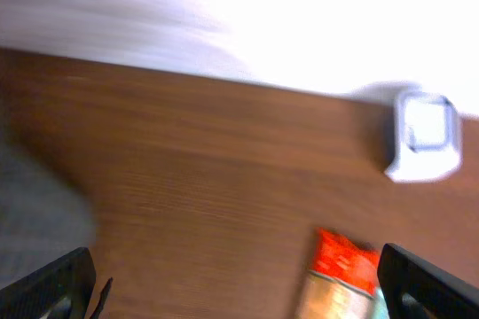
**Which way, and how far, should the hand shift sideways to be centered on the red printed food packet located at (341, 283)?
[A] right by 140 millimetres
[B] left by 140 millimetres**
[A] right by 140 millimetres

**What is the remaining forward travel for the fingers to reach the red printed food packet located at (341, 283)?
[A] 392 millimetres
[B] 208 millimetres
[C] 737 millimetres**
[B] 208 millimetres

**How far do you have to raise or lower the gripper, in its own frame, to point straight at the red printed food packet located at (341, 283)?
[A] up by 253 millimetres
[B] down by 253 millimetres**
[B] down by 253 millimetres

